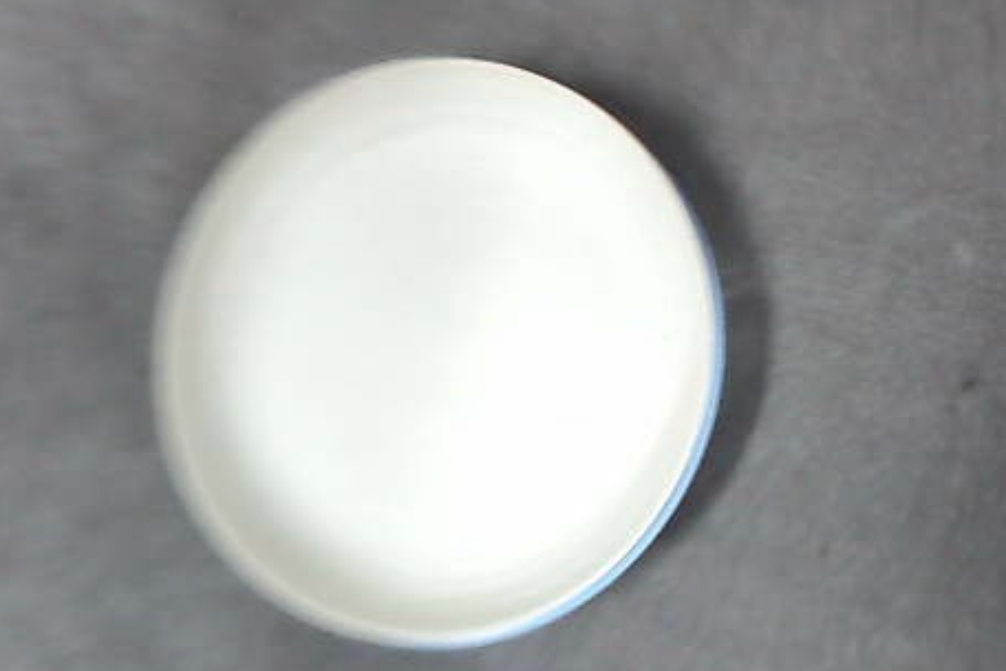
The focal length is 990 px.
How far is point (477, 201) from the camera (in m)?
0.36
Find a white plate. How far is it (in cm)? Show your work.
Location: (440, 338)
Opposite edges: (437, 60), (437, 645)
Size in pixels = 645 − 60 = 585 px
Real size ≈ 20.5 cm
Depth = focal length × real size ÷ size in pixels = 990 × 20.5 ÷ 585 = 34.7 cm
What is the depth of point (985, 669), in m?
0.30
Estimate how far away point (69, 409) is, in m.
0.44
